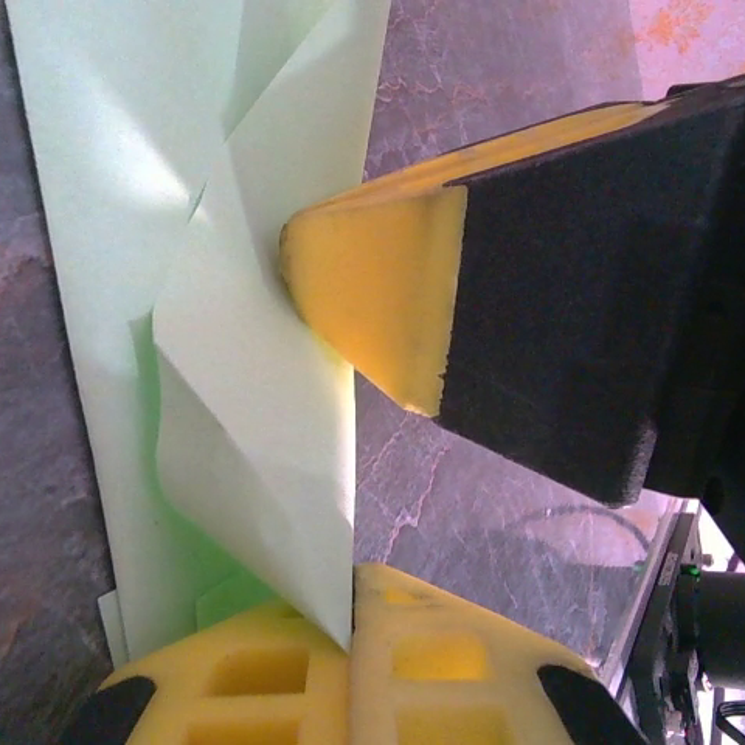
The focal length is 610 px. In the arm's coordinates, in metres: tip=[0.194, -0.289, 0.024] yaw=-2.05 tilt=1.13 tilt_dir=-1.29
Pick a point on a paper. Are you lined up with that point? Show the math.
Paper: at (138, 86)
Going straight down, the gripper lands at: (292, 593)
Offset right in the picture ≈ -0.036 m
Offset up in the picture ≈ 0.074 m
Picture right, in the arm's axes = (cos(yaw), sin(yaw)) = (cos(-2.05), sin(-2.05)) = (-0.461, -0.887)
Picture up, in the arm's axes = (-sin(yaw), cos(yaw)) = (0.887, -0.461)
Move = offset right × picture right + offset up × picture up = -0.036 × (-0.461, -0.887) + 0.074 × (0.887, -0.461) = (0.082, -0.002) m
Target = tip + move = (0.194, -0.289) + (0.082, -0.002) = (0.276, -0.291) m
Distance to move = √(0.082² + (-0.002)²) = 0.082 m
Lined up (within 0.02 m)? 0.082 ≥ 0.02, so no
